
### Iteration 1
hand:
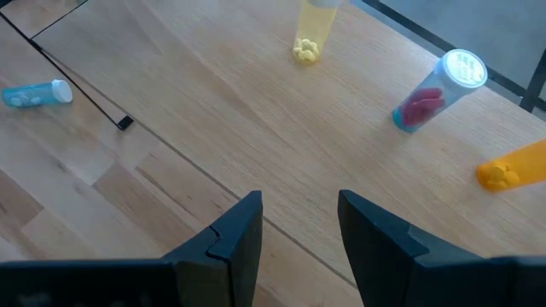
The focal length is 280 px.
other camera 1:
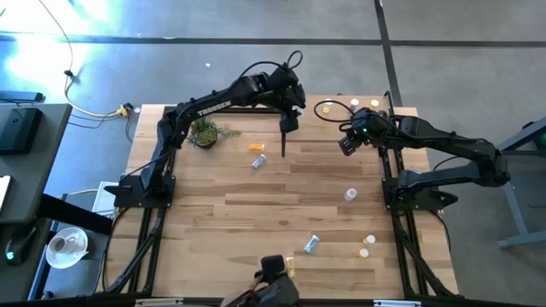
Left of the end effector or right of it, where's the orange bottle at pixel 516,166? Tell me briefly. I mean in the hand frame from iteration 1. Right, no doubt.

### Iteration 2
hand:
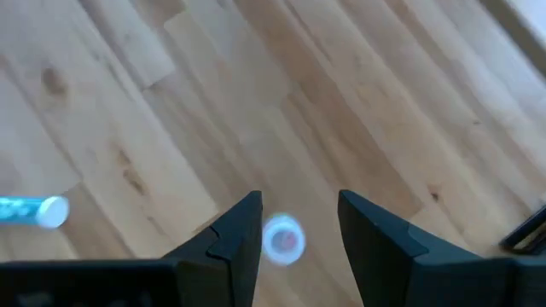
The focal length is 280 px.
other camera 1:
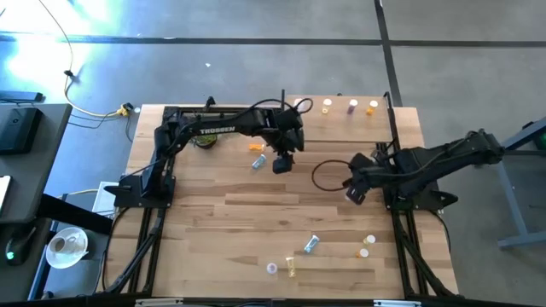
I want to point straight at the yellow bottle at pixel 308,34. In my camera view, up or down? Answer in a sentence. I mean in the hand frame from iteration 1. It has to go up to point at the yellow bottle at pixel 308,34.
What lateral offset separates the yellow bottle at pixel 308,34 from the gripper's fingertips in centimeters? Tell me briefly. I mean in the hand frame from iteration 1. Best guess: 1 centimeter to the right.
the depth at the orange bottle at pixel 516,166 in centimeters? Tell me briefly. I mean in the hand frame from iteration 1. Depth: 17 centimeters.
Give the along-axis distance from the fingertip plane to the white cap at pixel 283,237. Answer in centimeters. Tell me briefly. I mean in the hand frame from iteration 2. Close to 8 centimeters.
